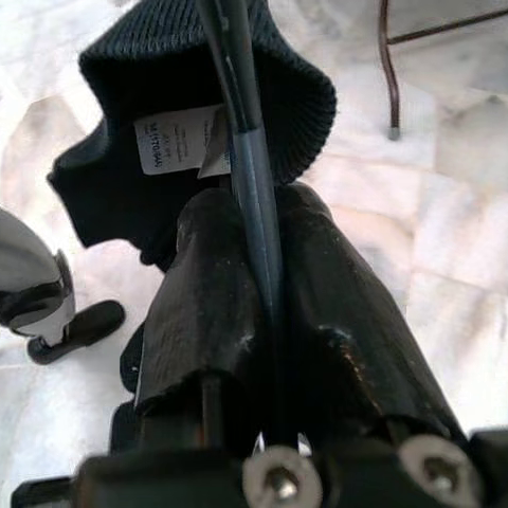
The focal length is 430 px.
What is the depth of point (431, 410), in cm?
6.9
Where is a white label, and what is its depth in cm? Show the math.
Location: (183, 142)
Opposite edges: (178, 111), (187, 170)
Apparent span = √((187 - 178)² + (170 - 111)²) = 60 px
Physical span ≈ 1.8 cm
Depth = focal length · physical span / apparent span = 430 · 1.8 / 60 = 12.9 cm
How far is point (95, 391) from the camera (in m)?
0.738
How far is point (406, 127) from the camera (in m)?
0.911
